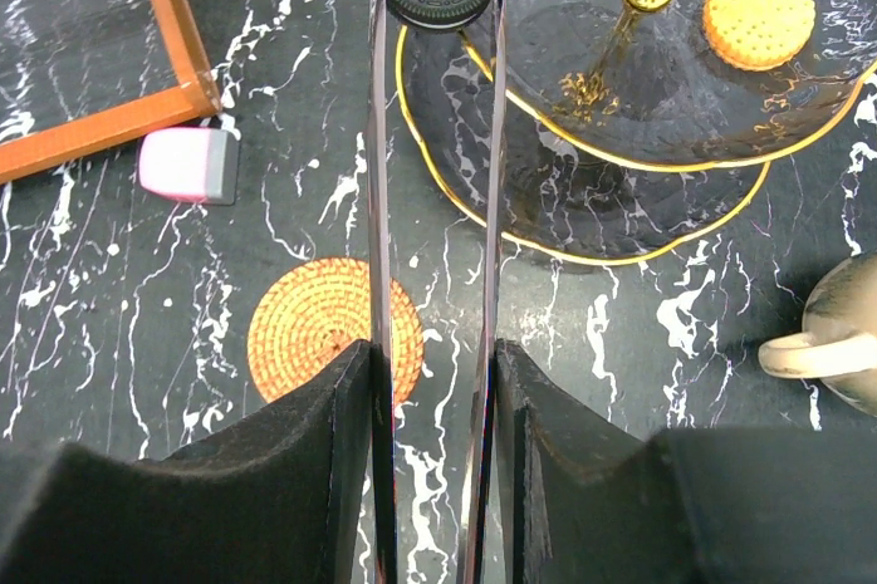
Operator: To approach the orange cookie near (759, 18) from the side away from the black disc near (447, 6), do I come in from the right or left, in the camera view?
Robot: Right
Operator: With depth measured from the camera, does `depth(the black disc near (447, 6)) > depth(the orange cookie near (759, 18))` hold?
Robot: No
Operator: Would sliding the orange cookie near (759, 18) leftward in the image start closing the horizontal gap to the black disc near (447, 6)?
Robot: Yes
